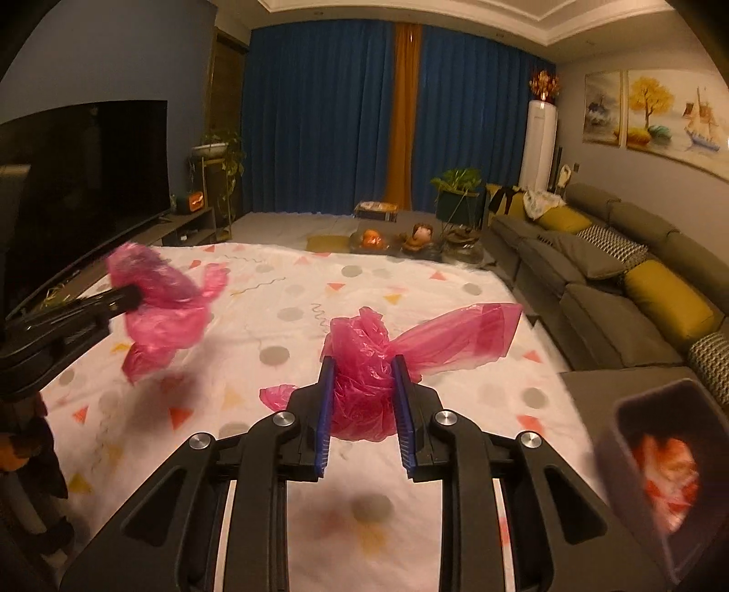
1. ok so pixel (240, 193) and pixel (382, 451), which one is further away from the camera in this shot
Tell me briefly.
Probably pixel (240, 193).
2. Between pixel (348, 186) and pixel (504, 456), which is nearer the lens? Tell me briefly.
Should be pixel (504, 456).
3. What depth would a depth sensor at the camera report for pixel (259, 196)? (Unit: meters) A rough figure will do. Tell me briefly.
Depth: 3.0m.
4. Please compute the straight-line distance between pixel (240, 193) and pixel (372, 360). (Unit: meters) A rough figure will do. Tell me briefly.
About 3.3m.
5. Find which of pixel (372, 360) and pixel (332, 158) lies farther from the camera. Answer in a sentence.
That would be pixel (332, 158).
